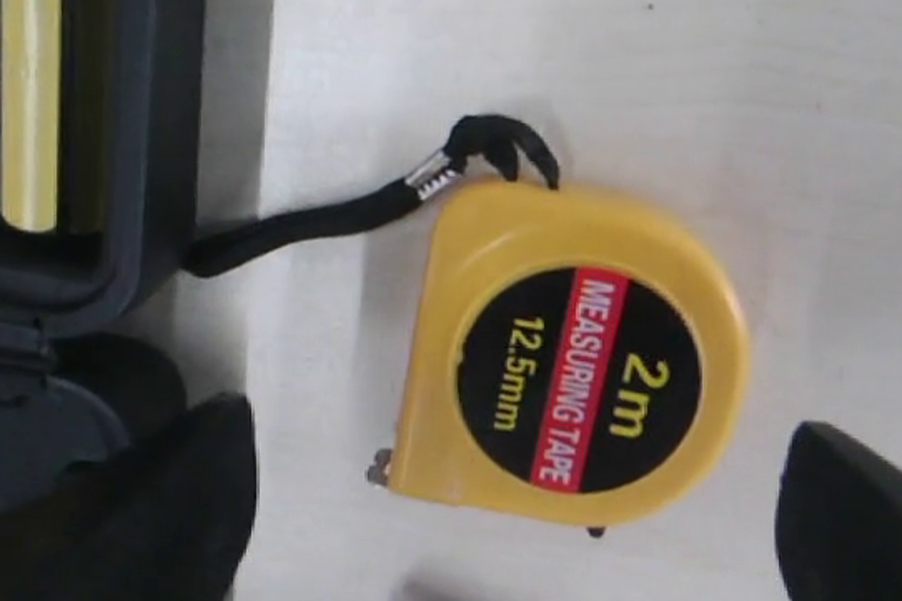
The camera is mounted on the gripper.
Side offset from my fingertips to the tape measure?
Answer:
1.1 cm to the right
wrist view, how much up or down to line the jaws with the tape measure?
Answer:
1.2 cm up
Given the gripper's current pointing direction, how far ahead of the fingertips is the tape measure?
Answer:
2.0 cm
